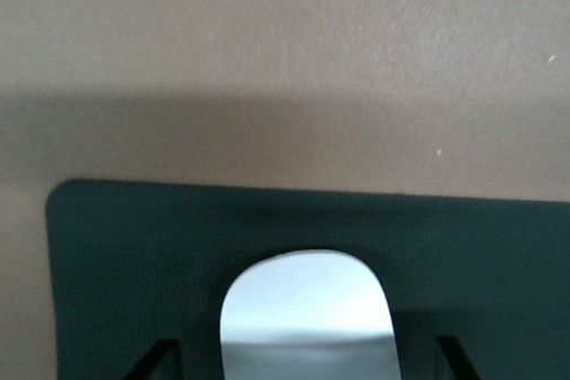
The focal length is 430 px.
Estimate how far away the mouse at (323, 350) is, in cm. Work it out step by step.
Physical size ≈ 5.9 cm
Opposite edges: (222, 362), (395, 343)
Size in the image = √((395 − 222)² + (362 − 343)²) = 174 px
Distance = focal length × physical size / size in the image = 430 × 5.9 / 174 = 14.6 cm
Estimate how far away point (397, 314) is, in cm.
16.1
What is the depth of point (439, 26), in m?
0.140
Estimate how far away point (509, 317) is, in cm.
16.5
